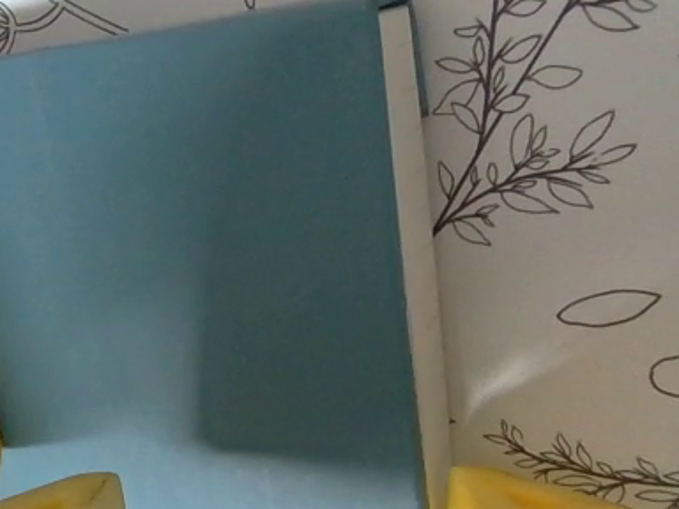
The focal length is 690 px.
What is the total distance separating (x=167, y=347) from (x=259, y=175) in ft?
0.10

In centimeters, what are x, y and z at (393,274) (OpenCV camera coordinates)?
(0.6, 0.2, 7.8)

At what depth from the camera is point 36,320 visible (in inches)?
4.17

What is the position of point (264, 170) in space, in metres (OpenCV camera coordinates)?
(-0.009, -0.010, 0.080)

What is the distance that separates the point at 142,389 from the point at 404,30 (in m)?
0.06

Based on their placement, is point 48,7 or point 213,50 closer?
point 213,50

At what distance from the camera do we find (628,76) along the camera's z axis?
7.6 centimetres

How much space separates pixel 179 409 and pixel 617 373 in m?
0.06

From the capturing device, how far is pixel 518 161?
83 mm

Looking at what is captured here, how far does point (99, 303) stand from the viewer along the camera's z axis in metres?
0.10

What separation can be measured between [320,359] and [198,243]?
0.02 metres

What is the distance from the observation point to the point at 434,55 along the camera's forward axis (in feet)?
0.27

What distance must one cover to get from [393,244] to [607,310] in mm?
28

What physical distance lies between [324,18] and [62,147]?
43 millimetres

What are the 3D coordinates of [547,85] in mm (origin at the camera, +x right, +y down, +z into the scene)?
(23, -19, 79)

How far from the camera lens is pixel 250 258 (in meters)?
0.09

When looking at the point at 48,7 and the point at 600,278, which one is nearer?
the point at 600,278

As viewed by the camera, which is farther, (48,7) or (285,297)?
(48,7)

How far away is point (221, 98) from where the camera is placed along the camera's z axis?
7.9 centimetres

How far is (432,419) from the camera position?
3.55 inches

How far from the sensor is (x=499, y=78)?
0.08 m
